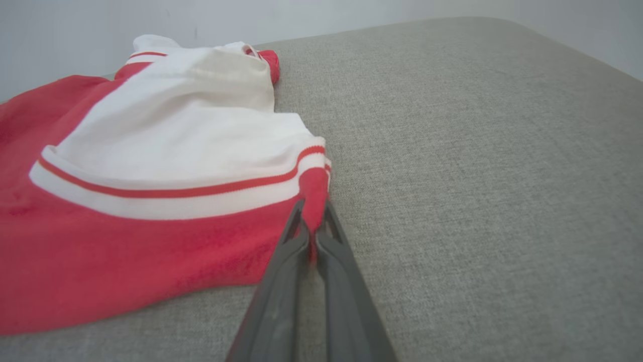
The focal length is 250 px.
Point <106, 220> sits 0.108 m from the camera.
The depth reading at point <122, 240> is 0.106 m.
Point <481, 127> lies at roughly 0.147 m from the camera.
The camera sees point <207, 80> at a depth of 0.132 m.
